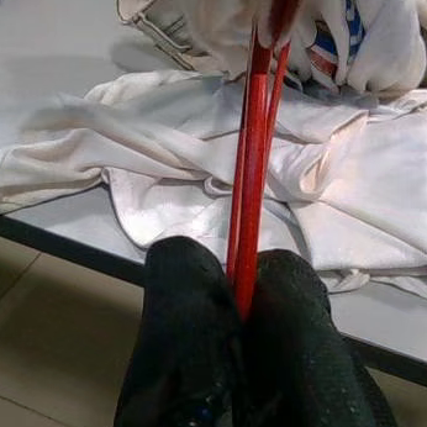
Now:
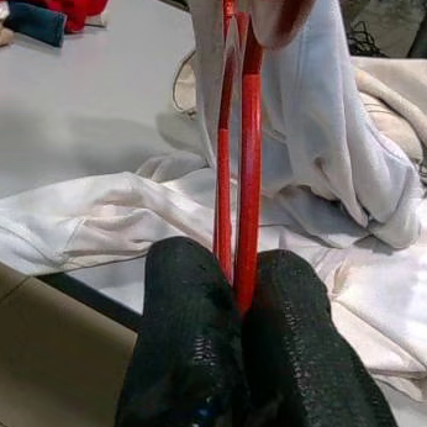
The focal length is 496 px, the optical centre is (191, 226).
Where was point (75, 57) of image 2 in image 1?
[19, 5]
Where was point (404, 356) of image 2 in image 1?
[407, 249]
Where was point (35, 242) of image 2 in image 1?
out of view
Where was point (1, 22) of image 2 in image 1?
out of view
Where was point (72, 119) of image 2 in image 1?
[11, 62]
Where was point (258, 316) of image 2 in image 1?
on the gripper
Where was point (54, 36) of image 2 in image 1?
out of view
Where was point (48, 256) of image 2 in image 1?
out of view
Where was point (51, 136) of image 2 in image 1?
out of view
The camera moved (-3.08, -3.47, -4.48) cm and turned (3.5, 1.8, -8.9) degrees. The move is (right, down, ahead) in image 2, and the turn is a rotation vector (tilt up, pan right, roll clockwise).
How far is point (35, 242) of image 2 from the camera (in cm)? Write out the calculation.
Same point in image 1: out of view, so can't triangulate
Depth ≈ 29.9 cm
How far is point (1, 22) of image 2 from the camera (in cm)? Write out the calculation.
Same point in image 1: out of view, so can't triangulate
Depth ≈ 56.3 cm
